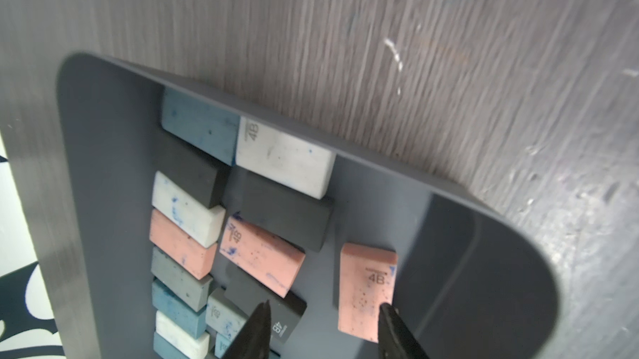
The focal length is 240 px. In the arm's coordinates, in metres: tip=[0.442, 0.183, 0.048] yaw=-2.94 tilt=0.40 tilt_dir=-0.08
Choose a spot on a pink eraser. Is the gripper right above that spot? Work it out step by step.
Pink eraser: at (367, 265)
Spot straight below the gripper: (346, 280)
Error right in the image ~ 0.010 m
Error up in the image ~ 0.010 m
Image right, in the arm's axes = (cos(yaw), sin(yaw)) = (cos(-2.94), sin(-2.94)) = (-0.980, -0.200)
Image up, in the arm's axes = (-sin(yaw), cos(yaw)) = (0.200, -0.980)
Move = error right * image right + error up * image up = 0.010 * (-0.980, -0.200) + 0.010 * (0.200, -0.980) = (-0.008, -0.012) m
New position = tip + move = (0.442, 0.183) + (-0.008, -0.012) = (0.434, 0.171) m
Distance to move = sqrt((-0.008)**2 + (-0.012)**2) = 0.014 m
Lined up (within 0.02 m)? 0.014 < 0.02, so yes
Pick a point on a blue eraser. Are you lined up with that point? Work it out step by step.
Blue eraser: at (196, 121)
Spot straight below the gripper: (346, 280)
Error right in the image ~ -0.078 m
Error up in the image ~ 0.064 m
Image right, in the arm's axes = (cos(yaw), sin(yaw)) = (cos(-2.94), sin(-2.94)) = (-0.980, -0.200)
Image up, in the arm's axes = (-sin(yaw), cos(yaw)) = (0.200, -0.980)
Move = error right * image right + error up * image up = -0.078 * (-0.980, -0.200) + 0.064 * (0.200, -0.980) = (0.089, -0.047) m
New position = tip + move = (0.442, 0.183) + (0.089, -0.047) = (0.531, 0.136) m
Distance to move = sqrt(0.089**2 + (-0.047)**2) = 0.101 m
Lined up (within 0.02 m)? 0.101 >= 0.02, so no
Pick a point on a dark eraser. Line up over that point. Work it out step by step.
Dark eraser: at (282, 210)
Spot straight below the gripper: (346, 280)
Error right in the image ~ -0.032 m
Error up in the image ~ 0.028 m
Image right, in the arm's axes = (cos(yaw), sin(yaw)) = (cos(-2.94), sin(-2.94)) = (-0.980, -0.200)
Image up, in the arm's axes = (-sin(yaw), cos(yaw)) = (0.200, -0.980)
Move = error right * image right + error up * image up = -0.032 * (-0.980, -0.200) + 0.028 * (0.200, -0.980) = (0.037, -0.021) m
New position = tip + move = (0.442, 0.183) + (0.037, -0.021) = (0.479, 0.162) m
Distance to move = sqrt(0.037**2 + (-0.021)**2) = 0.043 m
Lined up to begin with (within 0.02 m)? 0.043 >= 0.02, so no
